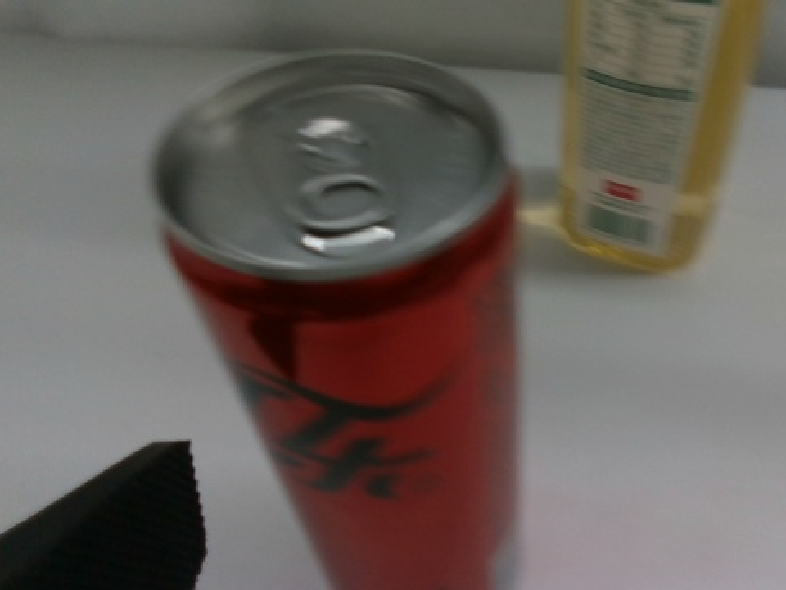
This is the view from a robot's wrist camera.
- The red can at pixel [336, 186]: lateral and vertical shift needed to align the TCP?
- left 3.0 centimeters; up 4.6 centimeters
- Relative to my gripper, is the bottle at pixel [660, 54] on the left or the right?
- right
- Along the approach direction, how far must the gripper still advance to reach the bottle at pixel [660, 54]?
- about 13.9 centimeters
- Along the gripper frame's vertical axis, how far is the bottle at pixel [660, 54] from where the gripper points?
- up 6.3 centimeters
